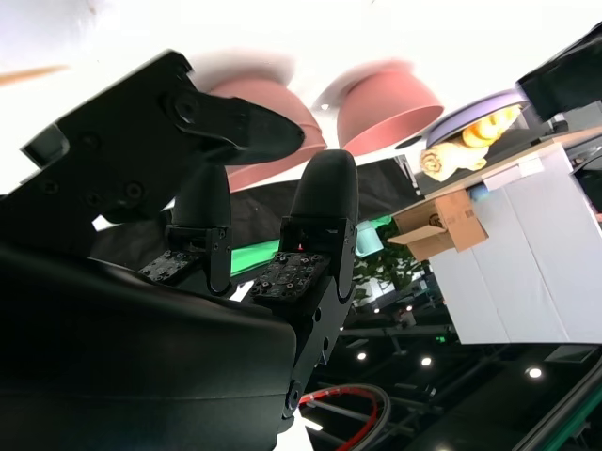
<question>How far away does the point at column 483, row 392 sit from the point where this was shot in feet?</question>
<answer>12.4</answer>
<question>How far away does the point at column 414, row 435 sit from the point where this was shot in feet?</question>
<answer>12.5</answer>
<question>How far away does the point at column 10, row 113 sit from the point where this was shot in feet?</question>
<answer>0.8</answer>
